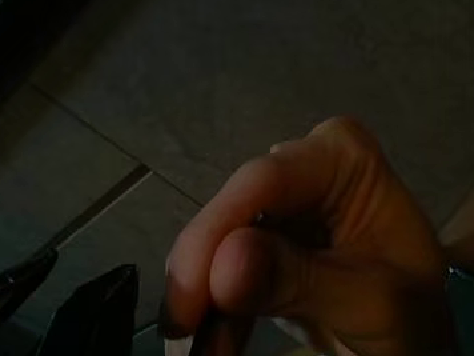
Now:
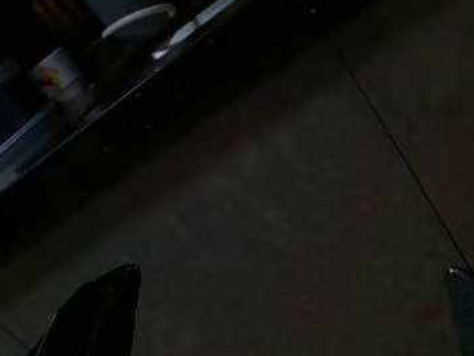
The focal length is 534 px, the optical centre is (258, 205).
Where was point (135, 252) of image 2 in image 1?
[181, 13]
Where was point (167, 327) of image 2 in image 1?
[223, 94]
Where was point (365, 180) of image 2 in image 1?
out of view
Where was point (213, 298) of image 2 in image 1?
[266, 56]
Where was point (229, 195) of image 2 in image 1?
out of view
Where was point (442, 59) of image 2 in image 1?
out of view
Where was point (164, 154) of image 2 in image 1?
out of view
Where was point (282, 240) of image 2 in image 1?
out of view
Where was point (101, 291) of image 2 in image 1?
on the gripper
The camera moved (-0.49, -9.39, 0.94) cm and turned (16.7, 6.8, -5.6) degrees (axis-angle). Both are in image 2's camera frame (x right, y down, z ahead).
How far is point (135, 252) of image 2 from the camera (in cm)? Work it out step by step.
Match in image 1: (181, 13)
Lens distortion: small
Without the rotation = (181, 13) rotated by (-16.7, -6.8, 5.6) degrees = (132, 165)
Disparity in y = 165 - 252 = -87 px
Pixels from centre = 165 - 205 = -40 px
Depth = (focal length × move down - pixels from centre × move ahead) / disparity = (534 × (-9.39) - (-40) × 0.94) / (-87) = (-5014.26 - (-37.6)) / (-87) = -4976.66 / (-87) = 57.2 cm
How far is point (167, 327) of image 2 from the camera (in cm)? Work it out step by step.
Match in image 1: (223, 94)
Lens distortion: small
Without the rotation = (223, 94) rotated by (-16.7, -6.8, 5.6) degrees = (163, 245)
Disparity in y = 245 - 327 = -82 px
Pixels from centre = 245 - 205 = 40 px
Depth = (focal length × move down - pixels from centre × move ahead) / disparity = (534 × (-9.39) - 40 × 0.94) / (-82) = (-5014.26 - 37.6) / (-82) = -5051.86 / (-82) = 61.6 cm
